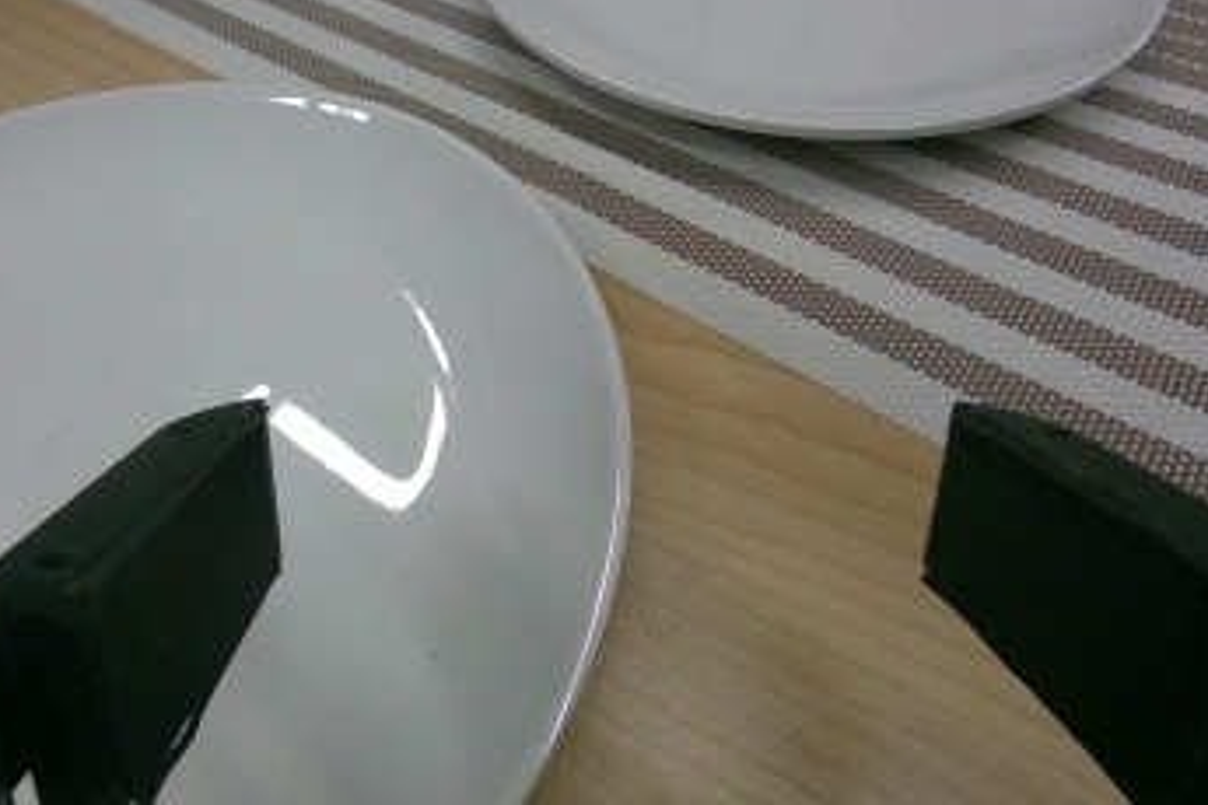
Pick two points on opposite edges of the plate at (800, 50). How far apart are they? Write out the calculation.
True size ≈ 15.0 cm
Edges: (533, 52), (1136, 52)
Size in pixels = 1136 - 533 = 603 px
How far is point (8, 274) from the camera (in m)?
0.175
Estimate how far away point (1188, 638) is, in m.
0.060
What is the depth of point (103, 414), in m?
0.156
